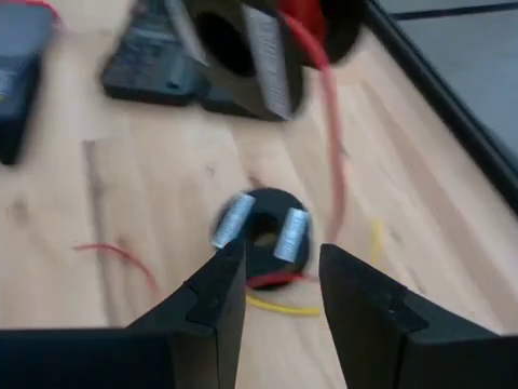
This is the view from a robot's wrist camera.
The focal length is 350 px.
How far must the jaws travel forward to reach the level of the white label @ 263,25?
1.9cm
Report the horizontal and vertical correction that brings the gripper in line with the white label @ 263,25.
0.7cm left; 6.7cm up
Could you estimate how far the small black spool @ 266,215 is from the camera?
24.8cm
